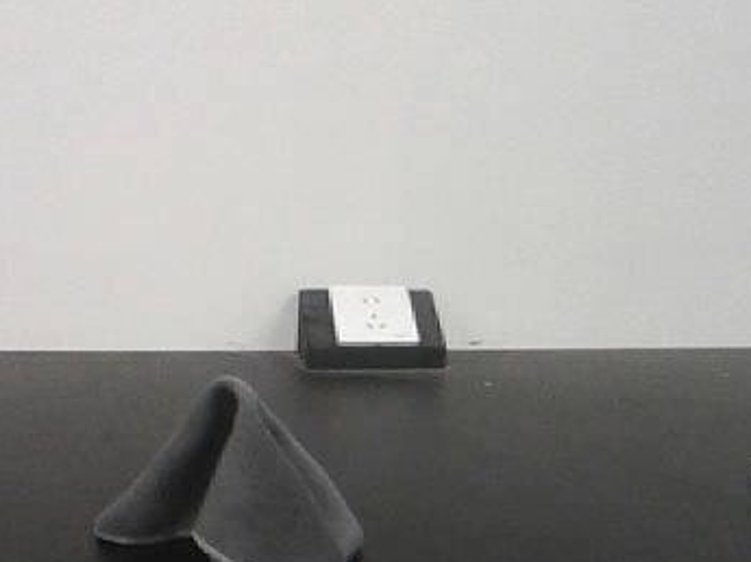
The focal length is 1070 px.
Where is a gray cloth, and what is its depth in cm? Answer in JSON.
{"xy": [247, 499], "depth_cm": 59.0}
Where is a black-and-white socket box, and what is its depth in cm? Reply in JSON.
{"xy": [371, 327], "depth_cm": 109.9}
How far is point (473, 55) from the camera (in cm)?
110.0
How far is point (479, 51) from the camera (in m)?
1.099
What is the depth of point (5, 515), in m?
0.688
